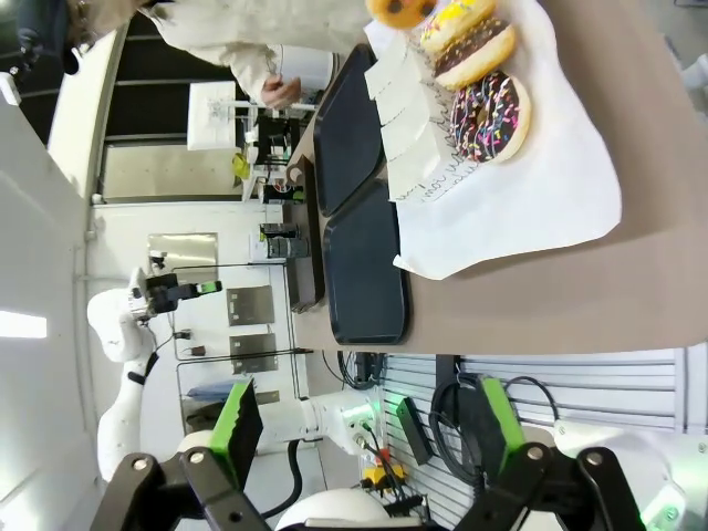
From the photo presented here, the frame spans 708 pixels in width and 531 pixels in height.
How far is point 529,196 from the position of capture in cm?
31.4

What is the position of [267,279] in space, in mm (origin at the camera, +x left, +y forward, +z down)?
(692, 3405, 11)

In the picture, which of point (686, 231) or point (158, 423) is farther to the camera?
point (158, 423)

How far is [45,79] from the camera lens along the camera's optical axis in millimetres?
2789

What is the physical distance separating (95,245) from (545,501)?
3.756 metres

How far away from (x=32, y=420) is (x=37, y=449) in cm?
18.6

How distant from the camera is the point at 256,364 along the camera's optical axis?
3287 mm

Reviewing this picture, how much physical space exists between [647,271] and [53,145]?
400.3 cm

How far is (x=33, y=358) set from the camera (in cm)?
197.6

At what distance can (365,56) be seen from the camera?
2.027ft

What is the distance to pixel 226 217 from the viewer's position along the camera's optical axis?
341.3 centimetres

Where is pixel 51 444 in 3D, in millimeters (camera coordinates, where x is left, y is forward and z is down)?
(1970, 1999, 1103)

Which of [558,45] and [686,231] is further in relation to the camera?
[558,45]

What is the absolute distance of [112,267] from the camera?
3085mm

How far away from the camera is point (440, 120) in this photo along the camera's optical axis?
0.389 meters

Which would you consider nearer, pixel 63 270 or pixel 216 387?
pixel 63 270

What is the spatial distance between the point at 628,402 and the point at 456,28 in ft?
1.368

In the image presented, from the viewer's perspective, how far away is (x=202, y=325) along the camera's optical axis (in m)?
3.202

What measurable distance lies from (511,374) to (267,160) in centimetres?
233.6

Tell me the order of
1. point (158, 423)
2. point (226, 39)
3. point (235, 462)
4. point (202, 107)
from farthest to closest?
point (158, 423) → point (202, 107) → point (226, 39) → point (235, 462)

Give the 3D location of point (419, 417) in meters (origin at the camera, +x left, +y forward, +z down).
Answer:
(-0.147, 0.788, 0.287)

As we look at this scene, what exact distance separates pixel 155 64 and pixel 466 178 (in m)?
4.210

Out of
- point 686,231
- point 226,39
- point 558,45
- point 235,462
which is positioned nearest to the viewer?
point 235,462
